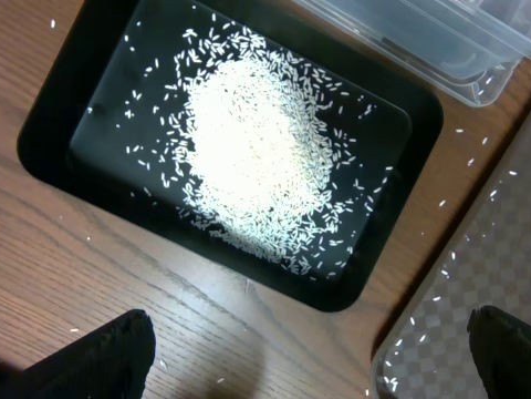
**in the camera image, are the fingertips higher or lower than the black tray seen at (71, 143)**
Lower

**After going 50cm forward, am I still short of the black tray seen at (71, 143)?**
No

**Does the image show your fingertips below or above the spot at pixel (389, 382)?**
Above

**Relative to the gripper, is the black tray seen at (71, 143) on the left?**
Yes

